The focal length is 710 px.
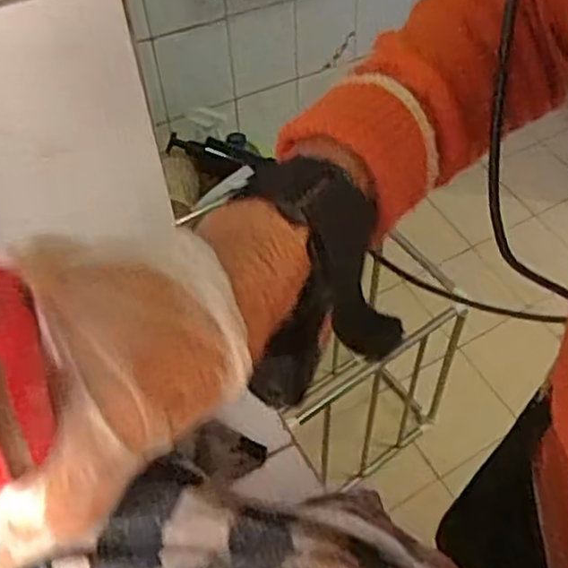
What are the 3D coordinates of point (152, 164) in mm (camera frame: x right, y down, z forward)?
(-73, -70, 407)

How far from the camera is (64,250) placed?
21.1 cm

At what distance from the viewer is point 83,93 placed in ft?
1.173

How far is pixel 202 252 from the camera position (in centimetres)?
22.0

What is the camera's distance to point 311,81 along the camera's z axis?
1578 mm

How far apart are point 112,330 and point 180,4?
1235 mm

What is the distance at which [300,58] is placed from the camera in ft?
4.980

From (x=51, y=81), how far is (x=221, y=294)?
0.189 metres

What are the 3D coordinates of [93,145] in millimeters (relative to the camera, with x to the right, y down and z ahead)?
(-99, -75, 382)

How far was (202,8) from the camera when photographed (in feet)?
4.338

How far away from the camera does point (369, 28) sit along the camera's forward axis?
153.9 cm

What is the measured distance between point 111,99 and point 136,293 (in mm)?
201

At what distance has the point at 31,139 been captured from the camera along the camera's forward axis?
0.361m

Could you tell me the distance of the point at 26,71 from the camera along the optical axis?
13.12 inches

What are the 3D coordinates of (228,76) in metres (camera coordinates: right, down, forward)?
(-0.113, -0.438, 1.466)

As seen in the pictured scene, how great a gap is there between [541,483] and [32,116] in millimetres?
359
